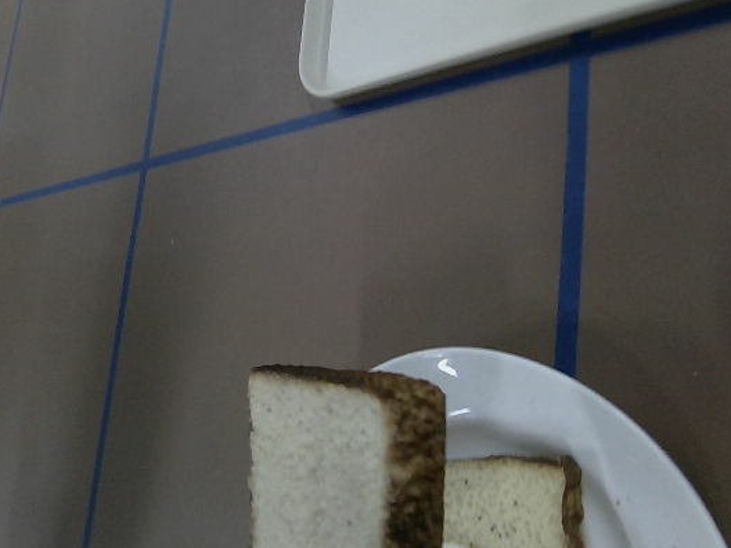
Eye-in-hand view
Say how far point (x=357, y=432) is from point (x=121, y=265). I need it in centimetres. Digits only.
48.1
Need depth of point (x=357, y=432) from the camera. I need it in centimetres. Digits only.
15.1
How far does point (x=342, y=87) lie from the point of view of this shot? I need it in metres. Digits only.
0.411
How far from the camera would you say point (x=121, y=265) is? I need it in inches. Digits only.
22.7
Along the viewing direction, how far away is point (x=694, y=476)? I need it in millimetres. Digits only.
258
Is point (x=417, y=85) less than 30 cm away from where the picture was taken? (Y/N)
N.
